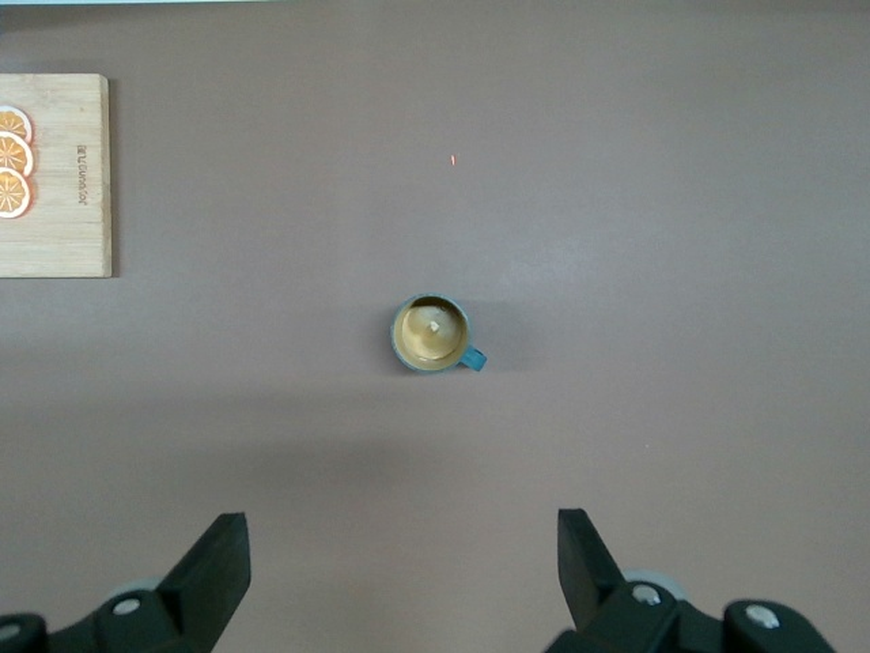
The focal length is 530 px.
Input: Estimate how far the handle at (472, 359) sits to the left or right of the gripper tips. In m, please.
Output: 0.054 meters right
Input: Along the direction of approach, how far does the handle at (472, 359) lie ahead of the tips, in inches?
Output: approx. 17.4 inches
